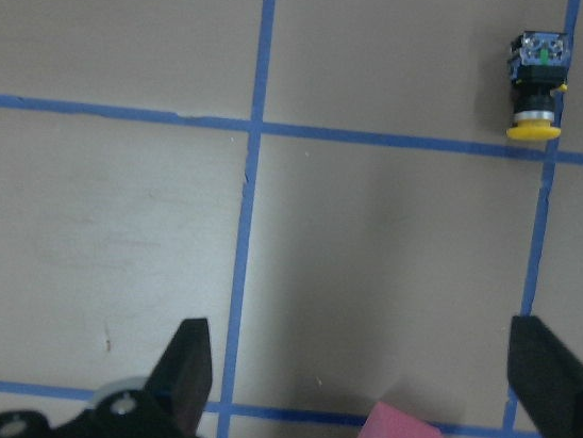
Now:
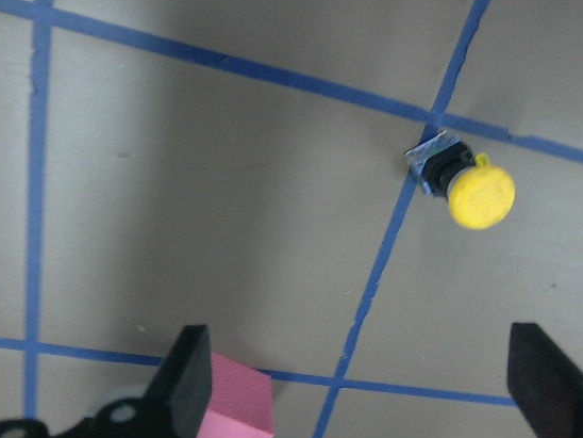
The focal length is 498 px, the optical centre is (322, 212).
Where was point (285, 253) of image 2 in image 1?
[442, 298]
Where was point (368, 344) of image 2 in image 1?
hidden
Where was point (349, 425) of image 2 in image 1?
out of view
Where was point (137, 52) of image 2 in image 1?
[317, 142]
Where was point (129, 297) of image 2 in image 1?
[310, 352]
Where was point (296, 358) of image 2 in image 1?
[463, 408]
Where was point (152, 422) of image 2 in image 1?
on the gripper
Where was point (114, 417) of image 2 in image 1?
on the gripper
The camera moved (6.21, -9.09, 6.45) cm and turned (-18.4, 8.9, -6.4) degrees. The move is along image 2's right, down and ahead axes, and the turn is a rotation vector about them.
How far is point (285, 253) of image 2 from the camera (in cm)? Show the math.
Match in image 1: (442, 298)
Lens distortion: small
With the camera's turn undone = (442, 298) rotated by (18.4, -8.9, 6.4) degrees = (360, 145)
Parallax in y = 145 - 253 = -108 px
Pixels from centre = 145 - 212 = -67 px
Depth = (focal length * move down - pixels from centre * move ahead) / parallax = (498 * (-9.09) - (-67) * 6.45) / (-108) = (-4526.82 - (-432.15)) / (-108) = -4094.67 / (-108) = 37.9 cm
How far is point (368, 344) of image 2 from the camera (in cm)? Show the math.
Match in image 1: hidden, so can't triangulate
Depth by eye: about 42.1 cm
